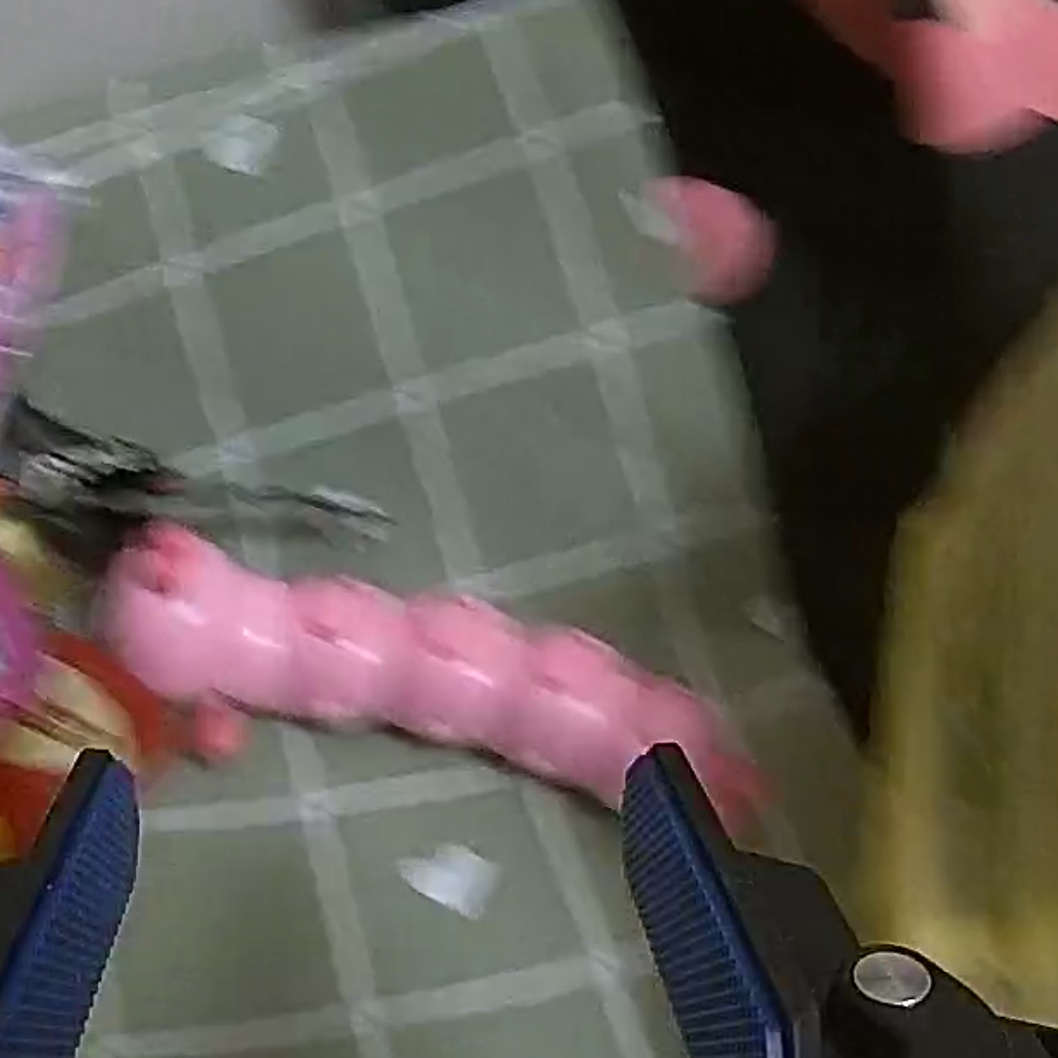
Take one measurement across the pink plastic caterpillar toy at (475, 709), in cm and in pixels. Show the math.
Actual span ≈ 14.5 cm
Endpoints: (101, 617), (756, 778)
Span in the image = √((756 − 101)² + (778 − 617)²) = 674 px
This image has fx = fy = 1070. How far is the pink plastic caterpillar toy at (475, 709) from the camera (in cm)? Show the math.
Distance from the camera = focal length × actual span / span in the image = 1070 × 14.5 / 674 = 23.0 cm
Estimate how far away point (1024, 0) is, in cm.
21.4
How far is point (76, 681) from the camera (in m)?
0.205
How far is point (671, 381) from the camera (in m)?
0.245
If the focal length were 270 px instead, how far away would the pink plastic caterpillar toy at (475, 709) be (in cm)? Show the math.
Distance from the camera = focal length × actual span / span in the image = 270 × 14.5 / 674 = 5.8 cm
